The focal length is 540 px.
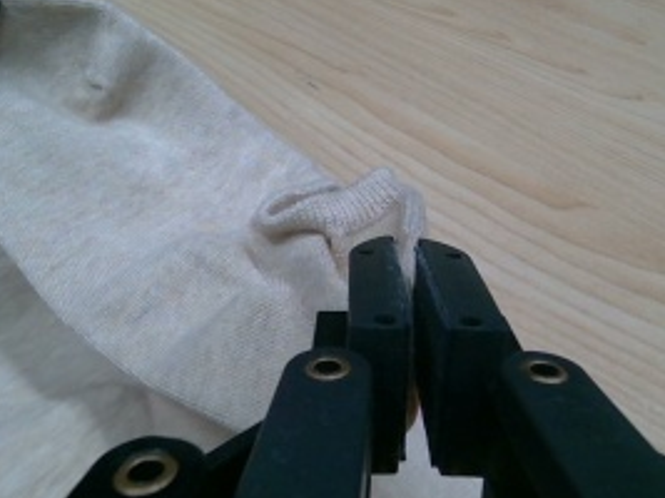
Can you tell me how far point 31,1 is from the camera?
0.496ft

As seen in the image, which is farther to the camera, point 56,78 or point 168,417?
point 56,78

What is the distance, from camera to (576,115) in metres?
0.26

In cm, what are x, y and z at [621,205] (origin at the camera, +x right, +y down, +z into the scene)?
(11.9, -1.8, 21.7)

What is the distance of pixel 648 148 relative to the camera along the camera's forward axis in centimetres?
24.3

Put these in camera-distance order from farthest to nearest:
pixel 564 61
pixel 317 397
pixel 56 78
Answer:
pixel 564 61 → pixel 56 78 → pixel 317 397

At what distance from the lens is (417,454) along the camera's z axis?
0.477 ft

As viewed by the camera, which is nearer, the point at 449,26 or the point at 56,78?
the point at 56,78

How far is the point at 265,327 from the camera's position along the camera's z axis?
116 millimetres

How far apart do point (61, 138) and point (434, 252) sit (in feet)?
0.38

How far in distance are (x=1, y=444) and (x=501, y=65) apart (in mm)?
269

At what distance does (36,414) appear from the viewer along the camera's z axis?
146 mm

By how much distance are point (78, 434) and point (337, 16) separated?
0.850 feet

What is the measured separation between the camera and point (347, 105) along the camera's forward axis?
255 mm

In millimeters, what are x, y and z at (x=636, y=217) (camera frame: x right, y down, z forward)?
(123, -13, 212)

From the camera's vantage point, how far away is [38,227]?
0.455ft

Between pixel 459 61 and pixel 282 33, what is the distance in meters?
0.10
